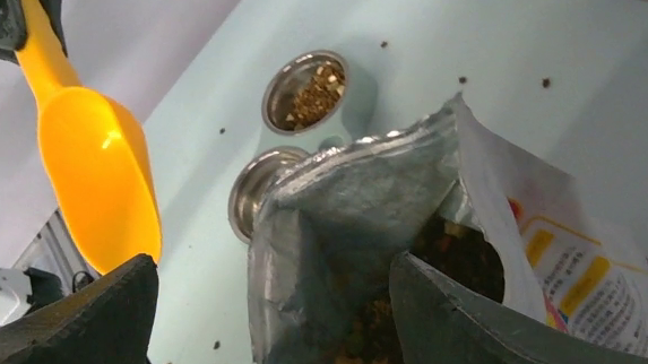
Question: Tell me how far into the scene the foil bag at (572, 270) sits, measured from the camera. Measure in mm.
Answer: 272 millimetres

Question: From the wrist camera view, is the foil bag at (572, 270) on the gripper's left side? (yes/no)
Answer: no

